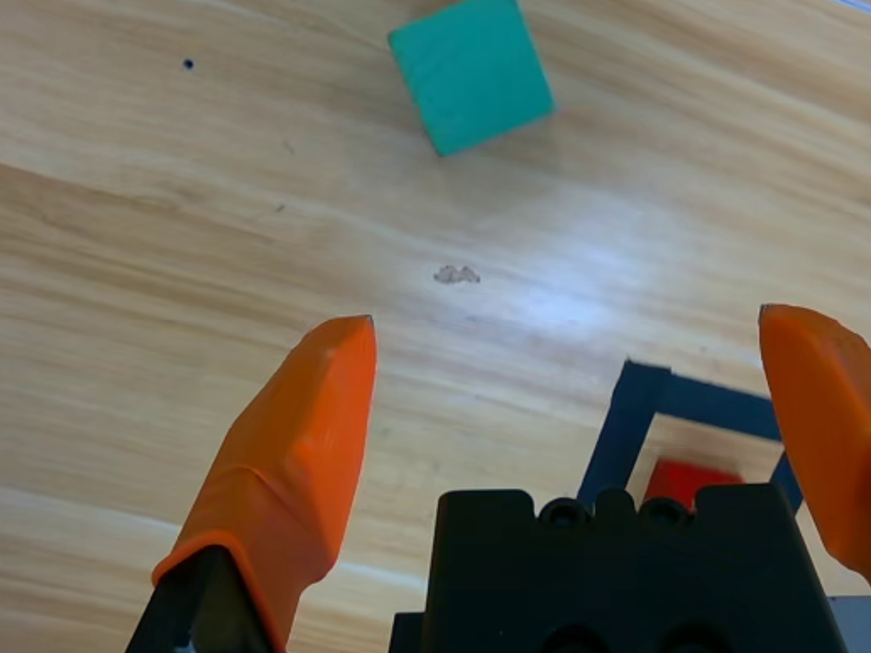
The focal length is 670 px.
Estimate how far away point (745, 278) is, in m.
0.269
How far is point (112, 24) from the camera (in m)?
0.229
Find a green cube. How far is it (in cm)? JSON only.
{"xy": [467, 56], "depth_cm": 19.9}
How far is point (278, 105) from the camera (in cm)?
24.0
